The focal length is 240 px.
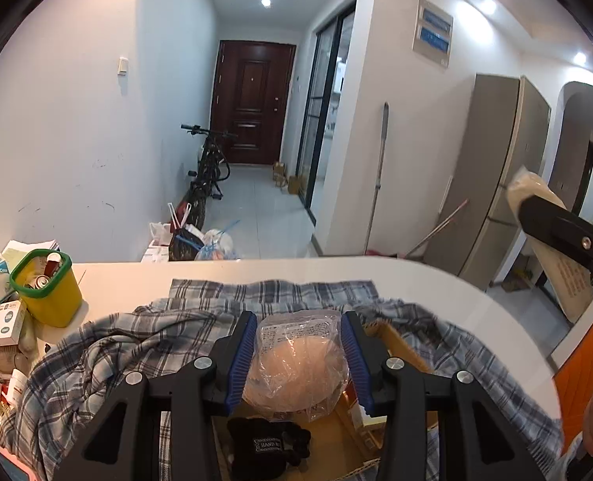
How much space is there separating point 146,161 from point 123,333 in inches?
56.54

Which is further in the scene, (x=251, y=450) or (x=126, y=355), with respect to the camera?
(x=126, y=355)

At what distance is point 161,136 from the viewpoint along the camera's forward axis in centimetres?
149.1

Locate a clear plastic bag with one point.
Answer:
(297, 367)

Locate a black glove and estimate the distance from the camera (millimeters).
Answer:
(268, 449), 151 millimeters

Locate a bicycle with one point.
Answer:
(209,166)

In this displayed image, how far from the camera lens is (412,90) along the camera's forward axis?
3.983ft

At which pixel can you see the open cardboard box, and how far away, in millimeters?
[338, 453], 182 millimeters

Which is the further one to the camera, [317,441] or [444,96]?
[444,96]

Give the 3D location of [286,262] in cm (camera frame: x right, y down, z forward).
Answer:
(-2.1, 4.4, 48.7)

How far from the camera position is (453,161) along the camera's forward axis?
1531mm

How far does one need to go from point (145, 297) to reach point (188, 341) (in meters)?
0.125

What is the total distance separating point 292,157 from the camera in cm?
326.4

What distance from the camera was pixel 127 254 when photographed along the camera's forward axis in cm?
110.4

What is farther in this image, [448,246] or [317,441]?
[448,246]

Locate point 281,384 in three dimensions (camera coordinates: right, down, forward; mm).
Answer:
(-7, 68, 100)

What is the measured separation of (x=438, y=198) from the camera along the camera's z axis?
168.5 cm

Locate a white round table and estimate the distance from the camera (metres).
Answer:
[417, 276], 0.510 metres

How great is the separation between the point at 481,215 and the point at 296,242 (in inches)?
58.44

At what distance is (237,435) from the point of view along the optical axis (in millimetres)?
160

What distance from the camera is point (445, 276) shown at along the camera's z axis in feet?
1.730

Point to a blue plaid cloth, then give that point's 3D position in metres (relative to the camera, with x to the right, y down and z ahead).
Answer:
(103, 355), at (-0.242, 0.137, 0.202)

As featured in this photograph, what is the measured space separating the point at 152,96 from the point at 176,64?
563mm
